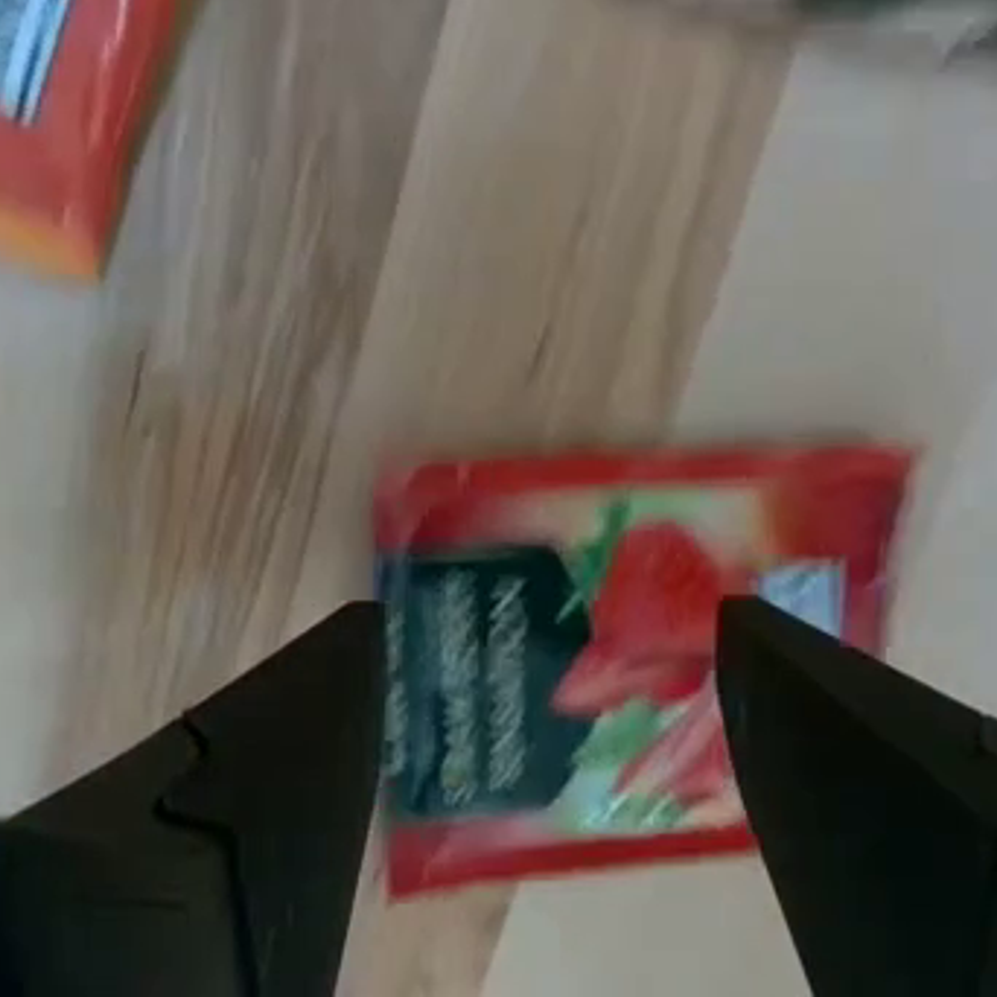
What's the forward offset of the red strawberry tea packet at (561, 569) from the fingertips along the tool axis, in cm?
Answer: around 1.8 centimetres
